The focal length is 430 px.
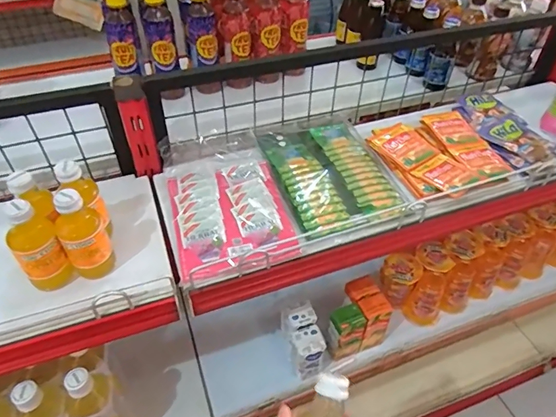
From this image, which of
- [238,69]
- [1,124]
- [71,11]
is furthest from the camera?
[71,11]

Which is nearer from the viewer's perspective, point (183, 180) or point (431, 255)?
point (183, 180)

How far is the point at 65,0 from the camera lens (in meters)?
1.943

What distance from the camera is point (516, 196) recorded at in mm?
690

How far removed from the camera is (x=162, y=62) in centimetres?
78.6

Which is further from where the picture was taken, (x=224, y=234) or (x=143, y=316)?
(x=224, y=234)

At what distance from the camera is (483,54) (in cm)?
87.3

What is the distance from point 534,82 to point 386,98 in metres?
0.352

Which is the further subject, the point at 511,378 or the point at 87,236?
the point at 511,378

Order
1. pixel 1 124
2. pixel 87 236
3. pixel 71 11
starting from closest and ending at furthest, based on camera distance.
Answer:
pixel 87 236 < pixel 1 124 < pixel 71 11

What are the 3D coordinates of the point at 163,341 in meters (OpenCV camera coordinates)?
(-0.215, 0.248, 0.807)

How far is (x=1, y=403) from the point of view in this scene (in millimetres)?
585

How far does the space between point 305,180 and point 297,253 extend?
0.137m

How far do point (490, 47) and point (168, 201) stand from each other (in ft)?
2.284

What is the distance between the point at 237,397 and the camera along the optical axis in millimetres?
744

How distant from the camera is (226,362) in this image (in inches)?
30.92

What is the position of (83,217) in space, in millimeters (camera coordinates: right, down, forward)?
(-221, 11, 488)

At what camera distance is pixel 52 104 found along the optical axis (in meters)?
0.581

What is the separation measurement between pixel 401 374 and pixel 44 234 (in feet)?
3.091

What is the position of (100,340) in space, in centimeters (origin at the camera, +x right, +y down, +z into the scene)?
(-21.4, 15.9, 52.1)

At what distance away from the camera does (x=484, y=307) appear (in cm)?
86.7

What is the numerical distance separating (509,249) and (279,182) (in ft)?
1.640

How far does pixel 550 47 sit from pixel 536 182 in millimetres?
379
